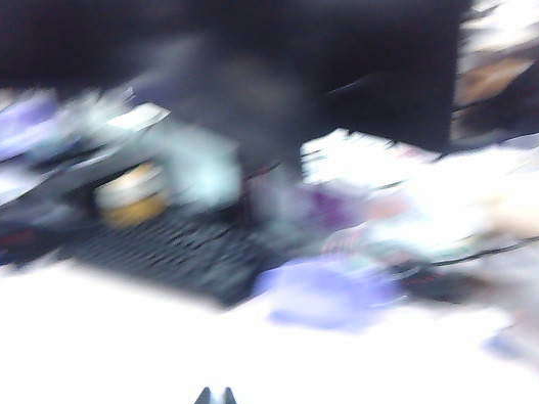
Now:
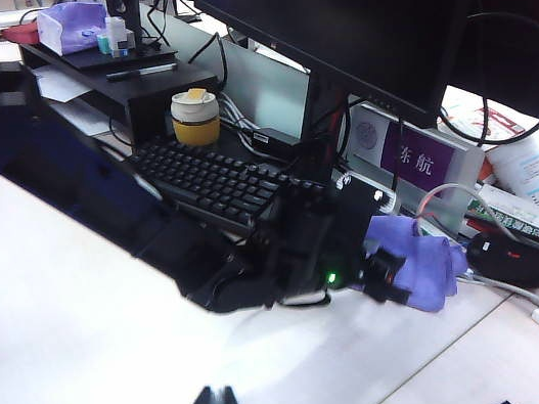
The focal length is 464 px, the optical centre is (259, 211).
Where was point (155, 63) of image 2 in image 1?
[100, 150]
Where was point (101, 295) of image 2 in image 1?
[58, 373]
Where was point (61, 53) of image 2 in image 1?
[11, 152]
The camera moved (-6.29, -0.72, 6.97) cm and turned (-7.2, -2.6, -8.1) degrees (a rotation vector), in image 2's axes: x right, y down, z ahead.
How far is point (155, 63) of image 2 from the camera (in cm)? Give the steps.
In image 1: (100, 150)
Lens distortion: small
Corrected for the turn = (100, 150) rotated by (7.2, 2.6, 8.1) degrees = (134, 70)
Parallax in x = 134 - 155 = -21 px
Pixels from centre = 134 - 259 = -125 px
Depth = (focal length * move right - pixels from centre * move ahead) / parallax = (464 * (-6.29) - (-125) * 6.97) / (-21) = (-2918.56 - (-871.25)) / (-21) = -2047.31 / (-21) = 97.5 cm
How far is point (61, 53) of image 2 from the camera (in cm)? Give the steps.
In image 1: (11, 152)
Lens distortion: small
Corrected for the turn = (11, 152) rotated by (7.2, 2.6, 8.1) degrees = (46, 60)
Parallax in x = 46 - 61 = -15 px
Pixels from centre = 46 - 259 = -213 px
Depth = (focal length * move right - pixels from centre * move ahead) / parallax = (464 * (-6.29) - (-213) * 6.97) / (-15) = (-2918.56 - (-1484.61)) / (-15) = -1433.95 / (-15) = 95.6 cm
